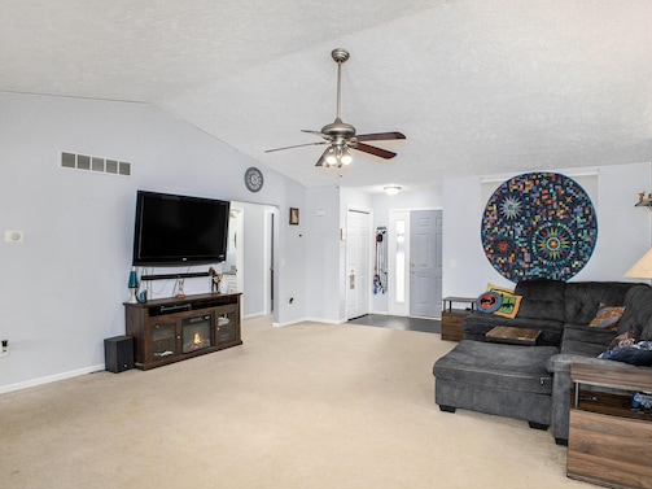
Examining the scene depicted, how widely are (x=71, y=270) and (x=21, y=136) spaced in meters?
1.33

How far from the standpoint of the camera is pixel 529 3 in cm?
282

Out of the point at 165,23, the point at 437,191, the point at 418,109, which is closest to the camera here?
the point at 165,23

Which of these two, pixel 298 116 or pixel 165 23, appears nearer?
pixel 165 23

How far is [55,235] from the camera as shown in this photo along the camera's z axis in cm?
441

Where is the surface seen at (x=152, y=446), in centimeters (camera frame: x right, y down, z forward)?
(-114, 133, 288)

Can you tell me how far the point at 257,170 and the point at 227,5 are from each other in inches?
149

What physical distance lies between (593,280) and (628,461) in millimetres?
3717

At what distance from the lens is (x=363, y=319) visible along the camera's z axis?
7.66 meters

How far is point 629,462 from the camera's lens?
2.19 metres

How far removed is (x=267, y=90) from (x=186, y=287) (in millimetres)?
2673

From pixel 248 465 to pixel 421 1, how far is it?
3191mm

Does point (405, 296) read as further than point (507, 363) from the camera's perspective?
Yes

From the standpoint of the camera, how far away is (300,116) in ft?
16.1

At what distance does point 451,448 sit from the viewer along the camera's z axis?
2742 millimetres

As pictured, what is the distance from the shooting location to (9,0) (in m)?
2.52

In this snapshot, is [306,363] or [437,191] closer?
[306,363]

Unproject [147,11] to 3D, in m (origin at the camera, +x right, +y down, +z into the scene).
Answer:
(-1.12, -1.47, 2.83)

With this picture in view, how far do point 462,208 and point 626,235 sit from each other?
212cm

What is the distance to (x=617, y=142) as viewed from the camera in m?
4.63

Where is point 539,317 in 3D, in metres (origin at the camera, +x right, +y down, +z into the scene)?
(2.66, 0.90, 5.17)

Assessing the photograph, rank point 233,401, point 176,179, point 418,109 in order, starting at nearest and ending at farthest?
point 233,401
point 418,109
point 176,179

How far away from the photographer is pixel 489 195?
6085mm
